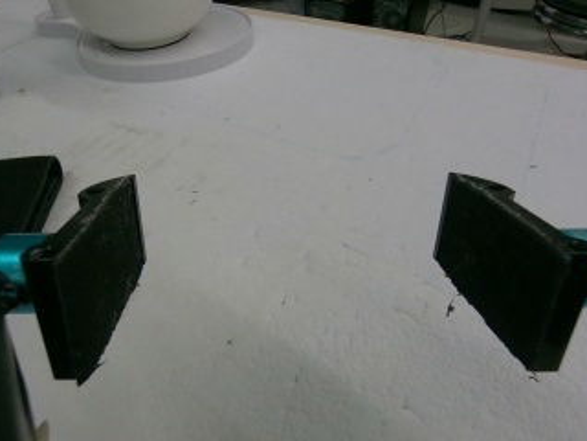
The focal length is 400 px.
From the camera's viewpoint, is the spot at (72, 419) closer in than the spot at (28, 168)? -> Yes.
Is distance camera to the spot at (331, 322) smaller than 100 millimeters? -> No.
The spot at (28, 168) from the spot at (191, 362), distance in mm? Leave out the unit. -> 145
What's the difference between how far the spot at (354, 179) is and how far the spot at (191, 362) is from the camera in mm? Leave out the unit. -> 81
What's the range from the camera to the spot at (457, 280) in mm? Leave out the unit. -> 106
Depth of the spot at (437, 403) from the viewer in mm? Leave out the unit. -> 139
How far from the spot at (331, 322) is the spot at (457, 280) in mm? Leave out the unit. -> 66
